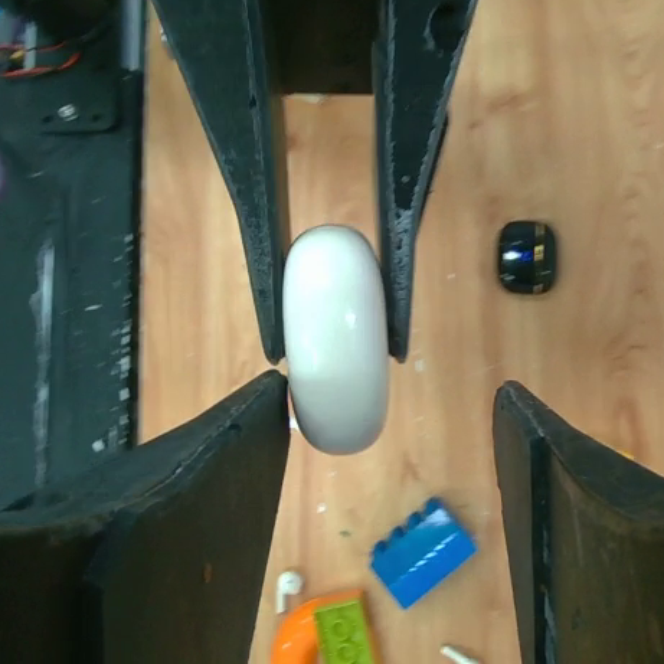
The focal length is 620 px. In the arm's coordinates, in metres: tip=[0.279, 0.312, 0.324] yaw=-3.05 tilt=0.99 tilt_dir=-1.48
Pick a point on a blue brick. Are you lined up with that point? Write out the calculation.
Blue brick: pixel (427, 548)
Going straight down, the gripper lands at: (389, 389)
Error right in the picture ≈ 0.009 m
Error up in the picture ≈ -0.108 m
Picture right, in the arm's axes = (cos(yaw), sin(yaw)) = (cos(-3.05), sin(-3.05)) = (-0.996, -0.091)
Picture up, in the arm's axes = (-sin(yaw), cos(yaw)) = (0.091, -0.996)
Move = error right · picture right + error up · picture up = 0.009 · (-0.996, -0.091) + (-0.108) · (0.091, -0.996) = (-0.019, 0.107) m
New position = tip + move = (0.279, 0.312) + (-0.019, 0.107) = (0.260, 0.419) m
Length of the move = √((-0.019)² + 0.107²) = 0.109 m
Lined up (within 0.02 m)? 0.109 ≥ 0.02, so no
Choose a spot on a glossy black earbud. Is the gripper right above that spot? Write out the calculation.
Glossy black earbud: pixel (529, 239)
Going straight down, the gripper lands at: (389, 389)
Error right in the picture ≈ 0.084 m
Error up in the picture ≈ 0.102 m
Picture right, in the arm's axes = (cos(yaw), sin(yaw)) = (cos(-3.05), sin(-3.05)) = (-0.996, -0.091)
Picture up, in the arm's axes = (-sin(yaw), cos(yaw)) = (0.091, -0.996)
Move = error right · picture right + error up · picture up = 0.084 · (-0.996, -0.091) + 0.102 · (0.091, -0.996) = (-0.074, -0.109) m
New position = tip + move = (0.279, 0.312) + (-0.074, -0.109) = (0.205, 0.203) m
Length of the move = √((-0.074)² + (-0.109)²) = 0.132 m
Lined up (within 0.02 m)? 0.132 ≥ 0.02, so no
